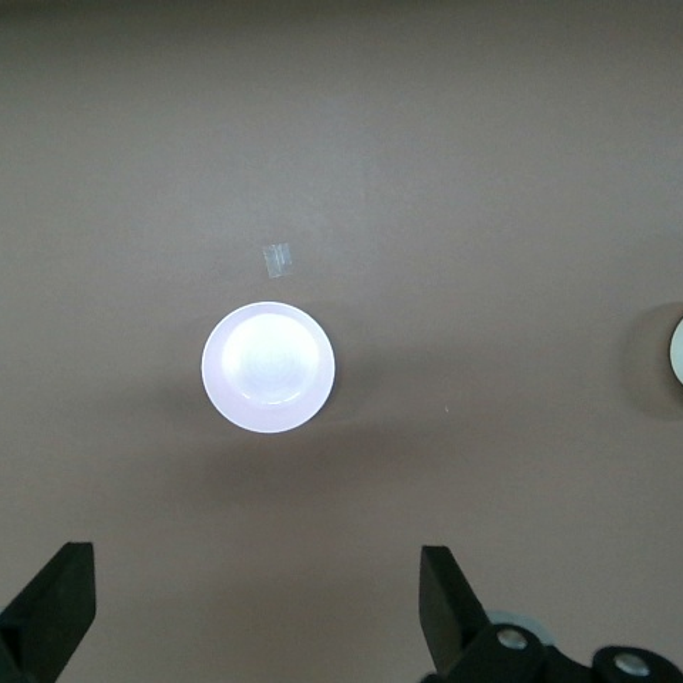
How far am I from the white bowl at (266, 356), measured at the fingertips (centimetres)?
37.8
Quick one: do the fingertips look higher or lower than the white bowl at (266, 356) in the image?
lower
